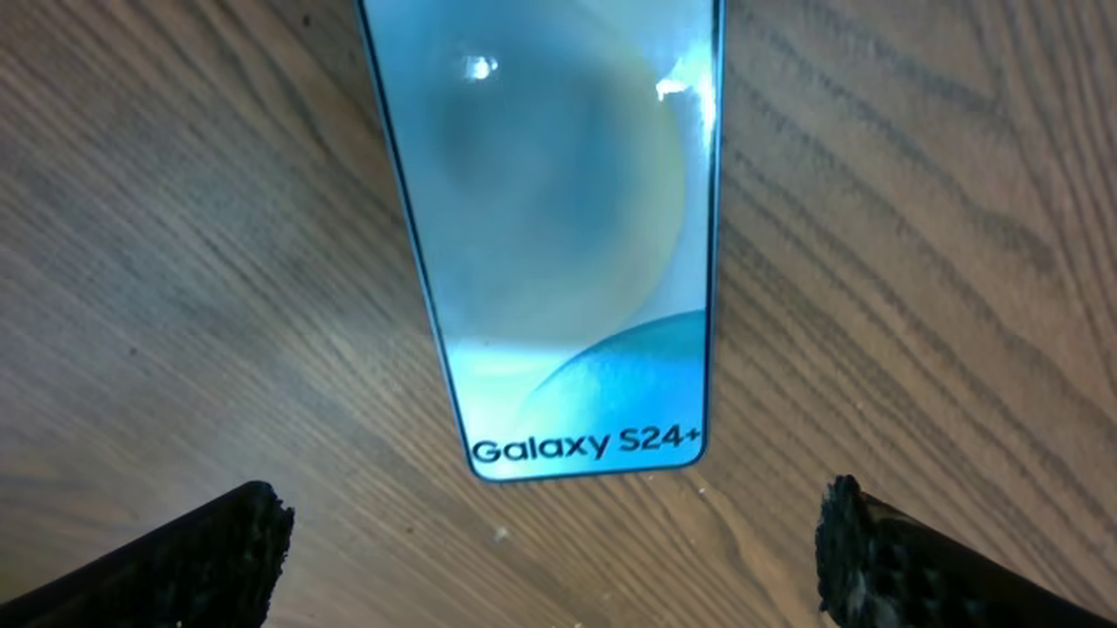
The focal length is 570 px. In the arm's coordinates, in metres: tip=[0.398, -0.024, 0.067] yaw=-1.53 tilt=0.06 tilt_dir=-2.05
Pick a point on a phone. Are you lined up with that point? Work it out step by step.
Phone: at (548, 96)
Going straight down, the gripper lands at: (545, 329)
Offset right in the picture ≈ 0.001 m
Offset up in the picture ≈ 0.059 m
Picture right, in the arm's axes = (cos(yaw), sin(yaw)) = (cos(-1.53), sin(-1.53)) = (0.041, -0.999)
Picture up, in the arm's axes = (-sin(yaw), cos(yaw)) = (0.999, 0.041)
Move = offset right · picture right + offset up · picture up = 0.001 · (0.041, -0.999) + 0.059 · (0.999, 0.041) = (0.059, 0.001) m
New position = tip + move = (0.398, -0.024) + (0.059, 0.001) = (0.457, -0.023) m
Distance to move = √(0.059² + 0.001²) = 0.059 m
Lined up (within 0.02 m)? 0.059 ≥ 0.02, so no
